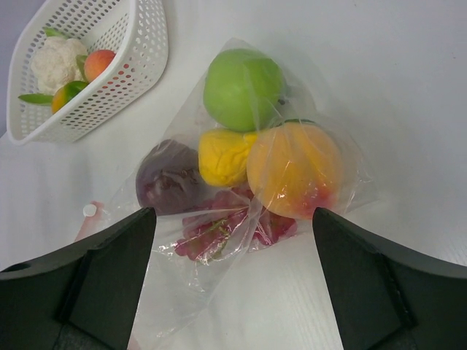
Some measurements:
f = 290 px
### with the mango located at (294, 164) stationary, does the gripper need to move left to line up with it?
[A] No
[B] Yes
A

### Lateral avoidance of the peach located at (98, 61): which direction should the gripper move?
[A] left
[B] right
B

### If the robot picked up the green apple, would it need to carry it left or right to reach the peach?
[A] left
[B] right
A

